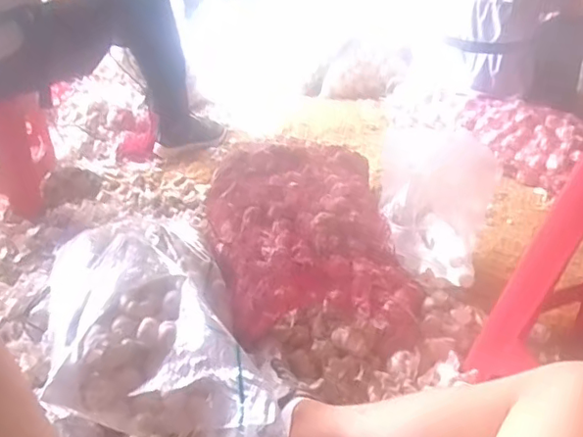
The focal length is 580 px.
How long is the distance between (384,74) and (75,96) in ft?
3.984

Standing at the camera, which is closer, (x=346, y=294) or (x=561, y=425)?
(x=561, y=425)

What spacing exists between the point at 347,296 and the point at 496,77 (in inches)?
48.64

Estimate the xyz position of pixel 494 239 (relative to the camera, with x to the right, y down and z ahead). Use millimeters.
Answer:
(532, 55, 1540)

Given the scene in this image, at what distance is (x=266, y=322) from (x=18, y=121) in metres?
0.944

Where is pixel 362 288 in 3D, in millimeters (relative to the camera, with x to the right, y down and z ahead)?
(131, 131, 1082)

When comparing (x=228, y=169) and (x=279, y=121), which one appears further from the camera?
(x=279, y=121)

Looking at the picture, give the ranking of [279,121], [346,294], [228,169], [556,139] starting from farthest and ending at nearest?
1. [279,121]
2. [556,139]
3. [228,169]
4. [346,294]

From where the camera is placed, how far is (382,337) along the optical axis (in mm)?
1054

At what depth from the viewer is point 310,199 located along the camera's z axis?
126.5 cm

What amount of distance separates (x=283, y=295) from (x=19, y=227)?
759mm

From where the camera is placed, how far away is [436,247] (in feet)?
4.340

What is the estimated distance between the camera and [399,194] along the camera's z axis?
1.305 m

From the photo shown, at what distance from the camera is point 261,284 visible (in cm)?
108.0

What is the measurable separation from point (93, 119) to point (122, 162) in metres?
0.225

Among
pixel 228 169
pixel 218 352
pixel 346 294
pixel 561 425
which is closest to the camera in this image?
pixel 561 425

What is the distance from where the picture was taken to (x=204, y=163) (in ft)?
5.817

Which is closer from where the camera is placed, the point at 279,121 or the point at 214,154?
the point at 214,154

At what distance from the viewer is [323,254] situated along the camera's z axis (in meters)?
1.174

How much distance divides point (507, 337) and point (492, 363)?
67 mm

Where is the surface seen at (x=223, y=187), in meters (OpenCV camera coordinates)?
(-0.154, -0.070, 1.303)

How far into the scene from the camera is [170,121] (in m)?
1.844

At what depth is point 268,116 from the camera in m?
2.154
